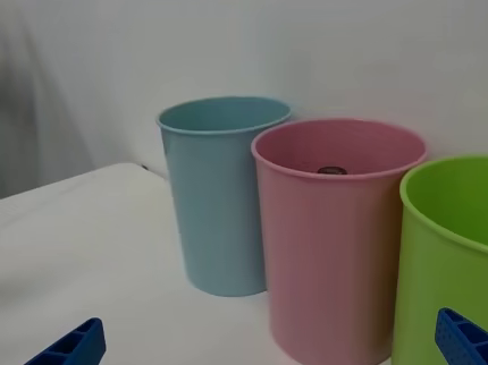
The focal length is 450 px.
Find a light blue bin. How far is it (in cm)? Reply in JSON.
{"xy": [221, 197], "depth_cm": 50.2}
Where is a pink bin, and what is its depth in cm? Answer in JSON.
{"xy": [336, 254], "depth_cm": 38.9}
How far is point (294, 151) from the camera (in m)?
0.491
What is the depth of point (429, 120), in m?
0.448
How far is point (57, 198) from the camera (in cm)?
87.7
